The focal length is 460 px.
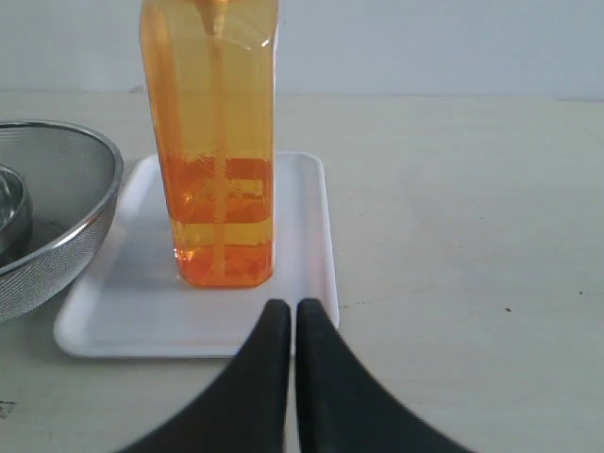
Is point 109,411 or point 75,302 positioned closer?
point 109,411

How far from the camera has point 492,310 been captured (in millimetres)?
352

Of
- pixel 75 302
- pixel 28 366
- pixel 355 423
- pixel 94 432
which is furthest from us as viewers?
pixel 75 302

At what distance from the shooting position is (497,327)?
1.108 feet

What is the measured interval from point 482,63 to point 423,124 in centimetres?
13.2

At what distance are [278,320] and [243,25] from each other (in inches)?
7.90

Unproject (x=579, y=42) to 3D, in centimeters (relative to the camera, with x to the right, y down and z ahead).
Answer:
(37.2, -21.7, 62.4)

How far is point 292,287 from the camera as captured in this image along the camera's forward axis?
368 mm

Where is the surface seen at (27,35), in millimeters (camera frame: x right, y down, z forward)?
(-357, -223, 613)

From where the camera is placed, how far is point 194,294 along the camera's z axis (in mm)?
361

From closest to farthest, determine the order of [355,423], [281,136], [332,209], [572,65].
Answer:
[355,423]
[332,209]
[281,136]
[572,65]

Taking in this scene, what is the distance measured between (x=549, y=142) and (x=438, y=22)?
0.207 meters

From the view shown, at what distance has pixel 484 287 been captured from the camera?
371mm

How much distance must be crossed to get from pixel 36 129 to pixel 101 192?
10.0cm

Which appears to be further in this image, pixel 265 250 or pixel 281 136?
pixel 281 136

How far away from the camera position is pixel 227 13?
25.4 cm

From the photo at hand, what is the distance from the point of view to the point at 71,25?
1.987 feet

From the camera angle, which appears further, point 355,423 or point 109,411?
point 109,411

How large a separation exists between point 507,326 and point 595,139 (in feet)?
1.181

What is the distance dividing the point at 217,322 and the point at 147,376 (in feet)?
0.192

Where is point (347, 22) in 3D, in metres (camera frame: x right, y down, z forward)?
(0.061, -0.239, 0.607)

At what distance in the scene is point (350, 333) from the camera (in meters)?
0.332

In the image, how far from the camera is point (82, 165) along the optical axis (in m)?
0.404
